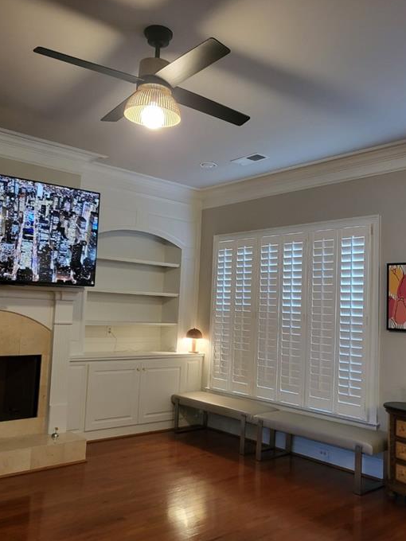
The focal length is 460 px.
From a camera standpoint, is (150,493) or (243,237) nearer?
(150,493)

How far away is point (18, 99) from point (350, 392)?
12.8 feet

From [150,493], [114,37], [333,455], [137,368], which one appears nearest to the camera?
[114,37]

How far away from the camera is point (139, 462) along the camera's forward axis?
4.49 meters

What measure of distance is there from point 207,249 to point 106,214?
149cm

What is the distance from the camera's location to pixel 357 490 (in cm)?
386

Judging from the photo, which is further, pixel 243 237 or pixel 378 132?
pixel 243 237

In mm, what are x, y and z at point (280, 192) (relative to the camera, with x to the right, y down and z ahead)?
(908, -907, 5420)

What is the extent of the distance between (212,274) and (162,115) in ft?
12.1

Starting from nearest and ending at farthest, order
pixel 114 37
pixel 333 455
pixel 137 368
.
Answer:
pixel 114 37 → pixel 333 455 → pixel 137 368

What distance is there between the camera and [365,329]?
14.5 ft

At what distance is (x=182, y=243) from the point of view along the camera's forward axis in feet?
20.4

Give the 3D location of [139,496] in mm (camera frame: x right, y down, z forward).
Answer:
(-501, 1788, 3678)

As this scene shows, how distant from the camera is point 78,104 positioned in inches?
148

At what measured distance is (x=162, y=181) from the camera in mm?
5873

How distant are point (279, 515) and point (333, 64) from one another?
3.18 m

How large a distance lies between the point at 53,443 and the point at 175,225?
9.99 ft

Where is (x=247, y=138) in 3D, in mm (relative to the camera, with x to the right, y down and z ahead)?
(410, -1228, 4308)

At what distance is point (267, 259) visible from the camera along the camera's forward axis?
17.8ft

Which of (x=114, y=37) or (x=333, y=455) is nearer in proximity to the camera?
(x=114, y=37)

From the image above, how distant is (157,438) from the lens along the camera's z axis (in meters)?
5.36

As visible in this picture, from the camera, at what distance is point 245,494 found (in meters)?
3.79

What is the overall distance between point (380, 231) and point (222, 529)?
295 cm
